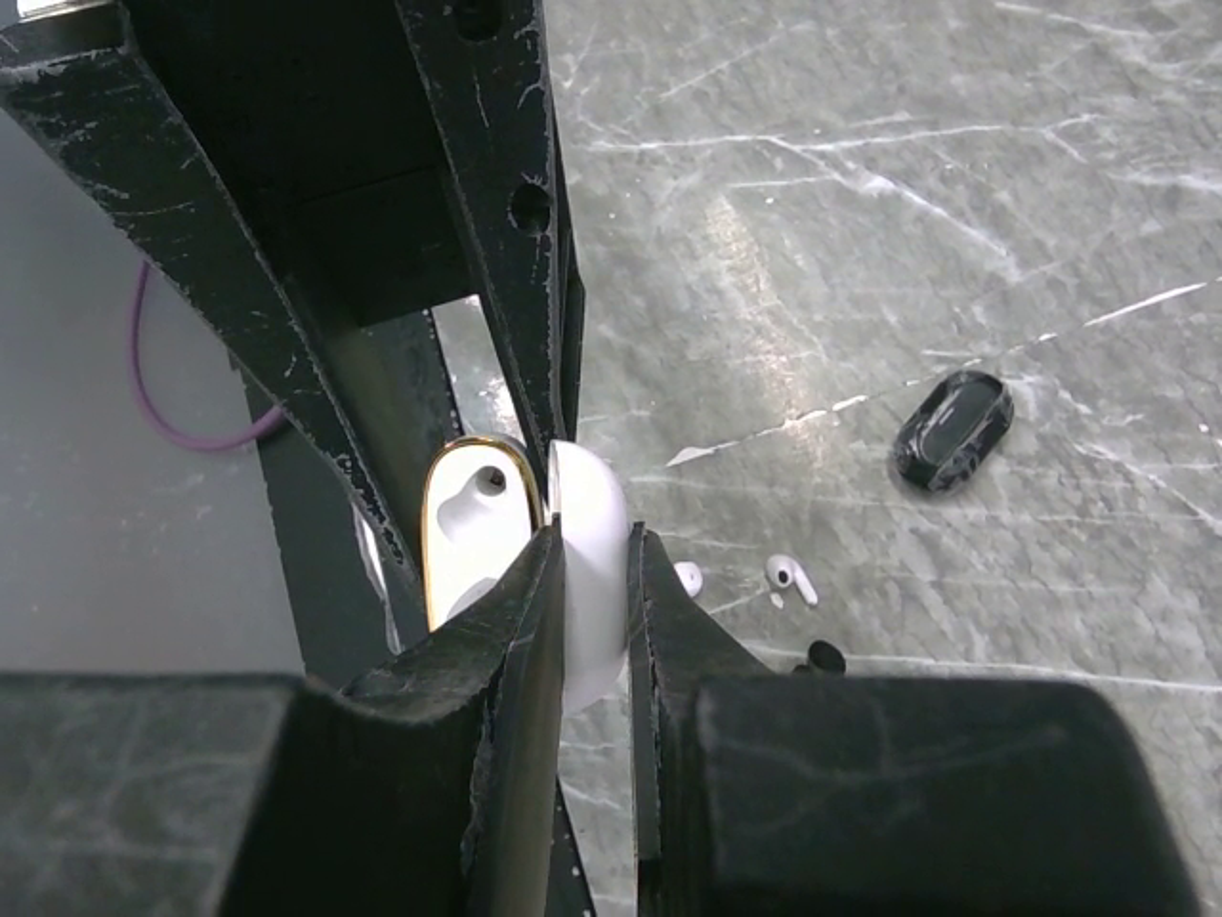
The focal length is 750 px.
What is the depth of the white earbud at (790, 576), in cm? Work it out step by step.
Real span ≈ 2.6 cm
Opposite edges: (765, 564), (811, 587)
Span in pixels = √((811 - 765)² + (587 - 564)²) = 51 px
Distance = focal length × real span / span in pixels = 750 × 2.6 / 51 = 38.2 cm
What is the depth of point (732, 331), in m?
0.41
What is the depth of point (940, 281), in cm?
40.1
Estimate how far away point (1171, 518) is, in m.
0.36
